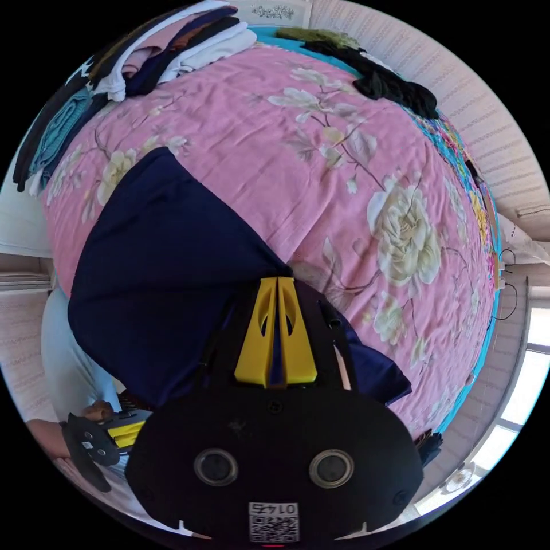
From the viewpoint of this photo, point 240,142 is 15.8 centimeters away.
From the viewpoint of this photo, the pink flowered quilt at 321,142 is 17.9 centimeters away.
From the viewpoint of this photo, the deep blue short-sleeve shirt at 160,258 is 12.9 centimeters away.
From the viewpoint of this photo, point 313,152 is 17.7 centimeters away.
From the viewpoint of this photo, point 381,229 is 19.1 centimeters away.
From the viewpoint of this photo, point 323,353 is 6.7 centimeters away.
